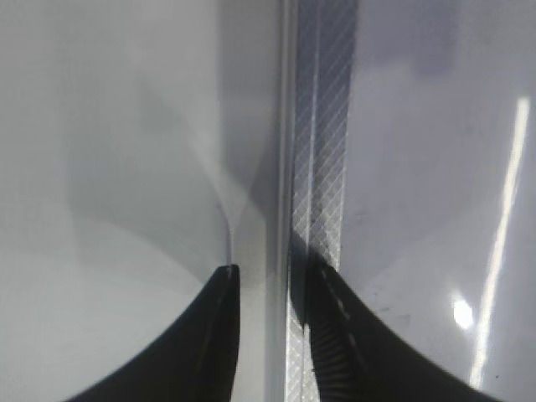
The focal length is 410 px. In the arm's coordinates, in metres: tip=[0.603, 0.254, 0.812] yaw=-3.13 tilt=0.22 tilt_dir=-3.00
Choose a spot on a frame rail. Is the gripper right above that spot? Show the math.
Frame rail: at (314, 167)
Spot straight below the gripper: (271, 292)
Gap right in the picture ~ 0.011 m
Gap up in the picture ~ 0.040 m
Picture right, in the arm's axes = (cos(yaw), sin(yaw)) = (cos(-3.13), sin(-3.13)) = (-1.000, -0.012)
Picture up, in the arm's axes = (-sin(yaw), cos(yaw)) = (0.012, -1.000)
Move = gap right * picture right + gap up * picture up = 0.011 * (-1.000, -0.012) + 0.040 * (0.012, -1.000) = (-0.011, -0.040) m
Goal = tip + move = (0.603, 0.254) + (-0.011, -0.040) = (0.592, 0.214) m
Distance to move = sqrt((-0.011)**2 + (-0.040)**2) = 0.041 m
Lined up (within 0.02 m)? 0.041 >= 0.02, so no
